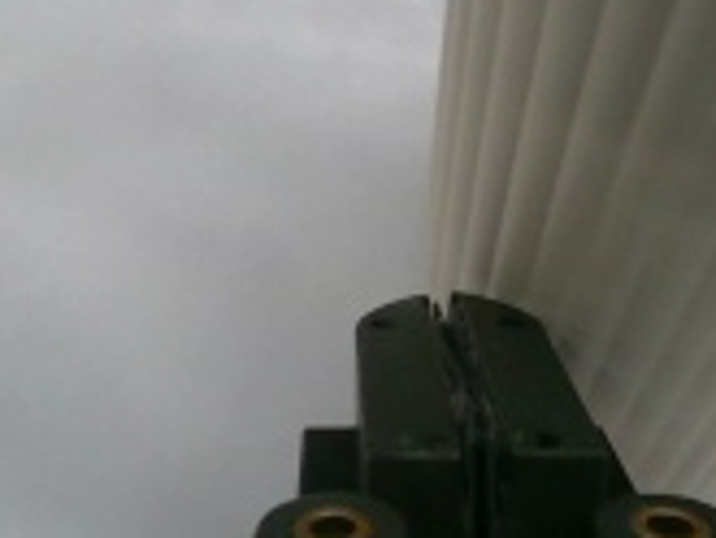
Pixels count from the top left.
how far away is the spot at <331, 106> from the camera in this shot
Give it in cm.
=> 19.2 centimeters.
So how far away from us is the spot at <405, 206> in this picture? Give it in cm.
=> 17.7 centimeters.
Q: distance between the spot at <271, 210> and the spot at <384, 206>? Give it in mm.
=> 21 millimeters.
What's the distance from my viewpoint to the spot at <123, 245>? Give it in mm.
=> 172 millimeters.
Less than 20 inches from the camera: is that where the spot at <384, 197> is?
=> Yes.
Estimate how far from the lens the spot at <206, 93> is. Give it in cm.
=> 19.4 centimeters.
